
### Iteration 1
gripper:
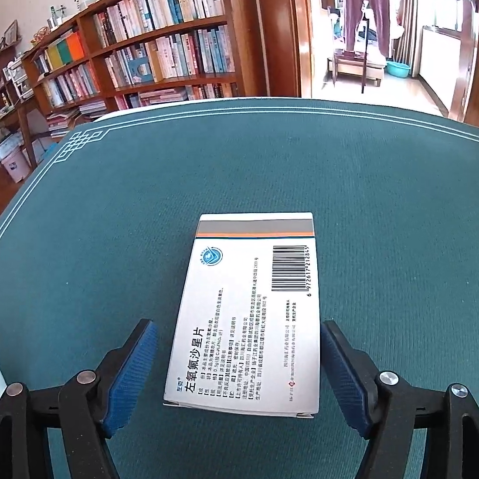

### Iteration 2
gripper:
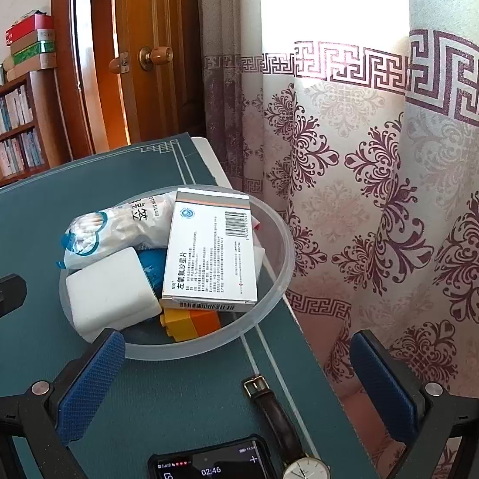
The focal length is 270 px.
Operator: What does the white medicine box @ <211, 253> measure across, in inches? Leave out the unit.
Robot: 2.5
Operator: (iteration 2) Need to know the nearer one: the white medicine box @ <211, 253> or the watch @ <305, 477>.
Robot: watch
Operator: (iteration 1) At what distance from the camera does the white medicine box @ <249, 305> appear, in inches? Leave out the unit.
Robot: 4.5
